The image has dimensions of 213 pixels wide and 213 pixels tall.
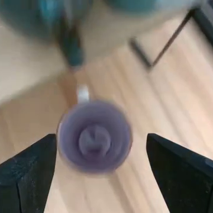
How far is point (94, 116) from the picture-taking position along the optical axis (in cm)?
23.9

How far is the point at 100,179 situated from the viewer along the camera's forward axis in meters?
0.299

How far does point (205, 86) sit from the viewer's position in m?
0.351

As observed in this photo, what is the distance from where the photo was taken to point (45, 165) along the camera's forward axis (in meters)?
0.082

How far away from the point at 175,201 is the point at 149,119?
0.251m

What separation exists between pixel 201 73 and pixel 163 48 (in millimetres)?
79

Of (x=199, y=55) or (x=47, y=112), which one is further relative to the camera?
(x=199, y=55)

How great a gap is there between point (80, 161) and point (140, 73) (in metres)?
0.204

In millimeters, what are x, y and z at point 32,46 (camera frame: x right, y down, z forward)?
(-79, -65, 199)

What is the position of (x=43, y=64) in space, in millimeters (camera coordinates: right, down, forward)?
(-66, -43, 194)

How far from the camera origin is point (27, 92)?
18.8cm

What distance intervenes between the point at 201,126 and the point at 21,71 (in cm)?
28.8

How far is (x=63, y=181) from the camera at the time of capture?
295 millimetres

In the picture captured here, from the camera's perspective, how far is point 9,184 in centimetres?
5.2

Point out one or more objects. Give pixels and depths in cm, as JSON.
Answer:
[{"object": "mug", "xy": [94, 137], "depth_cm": 23.2}]

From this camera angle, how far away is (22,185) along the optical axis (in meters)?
0.058

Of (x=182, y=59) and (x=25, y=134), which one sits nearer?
(x=25, y=134)

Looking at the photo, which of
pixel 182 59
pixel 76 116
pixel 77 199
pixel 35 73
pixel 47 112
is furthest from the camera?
pixel 182 59
